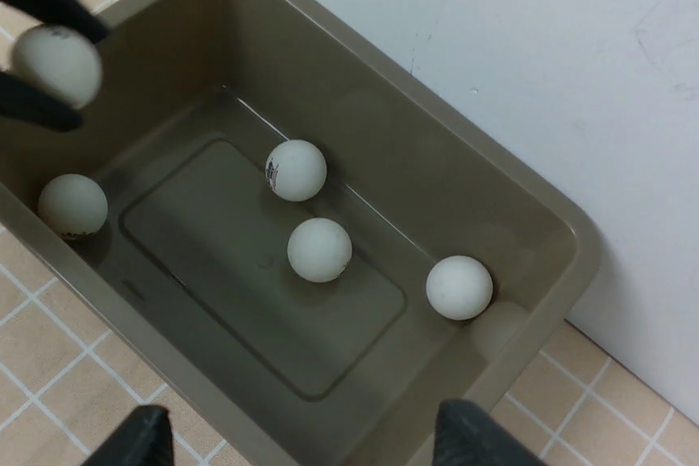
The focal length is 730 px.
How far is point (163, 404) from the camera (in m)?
0.423
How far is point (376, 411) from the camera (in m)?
0.437
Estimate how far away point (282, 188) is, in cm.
46.8
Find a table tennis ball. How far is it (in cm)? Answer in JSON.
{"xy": [318, 243], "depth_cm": 44.2}
